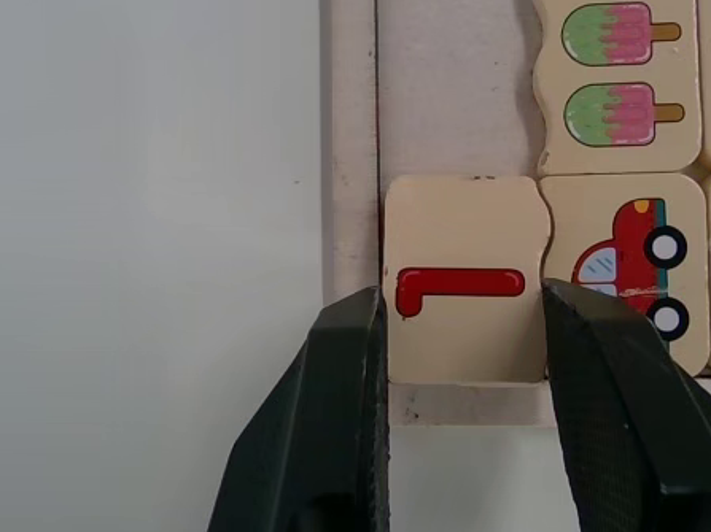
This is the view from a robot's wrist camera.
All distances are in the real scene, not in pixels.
Calculate the distance from pixel (58,113) to pixel (519,470). Roughly is fine.
Answer: 108 millimetres
Between pixel (18,131) and pixel (186,3), what's the distance? Roughly is fine.
Answer: 41 millimetres
Work out how far pixel (371,304) is from the camera's viewpoint. Roughly is fine.
Answer: 90 millimetres
Estimate how far from the lens pixel (58,113) is. Roughly is fine.
Answer: 123 millimetres
